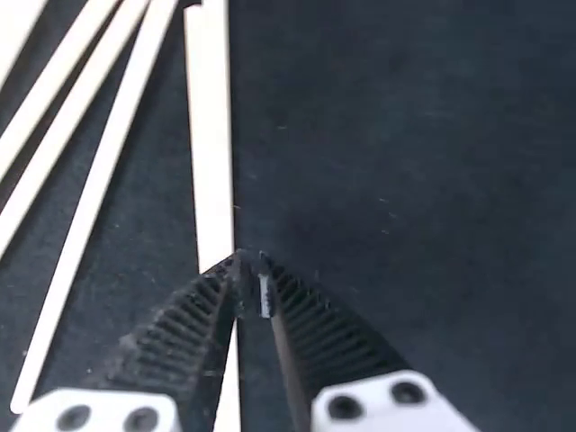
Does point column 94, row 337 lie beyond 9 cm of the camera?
yes
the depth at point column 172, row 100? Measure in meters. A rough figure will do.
0.14
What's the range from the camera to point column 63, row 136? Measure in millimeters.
135
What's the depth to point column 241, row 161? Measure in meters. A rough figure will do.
0.14
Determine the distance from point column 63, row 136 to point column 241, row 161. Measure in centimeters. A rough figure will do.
6
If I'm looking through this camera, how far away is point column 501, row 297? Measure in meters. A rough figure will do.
0.16
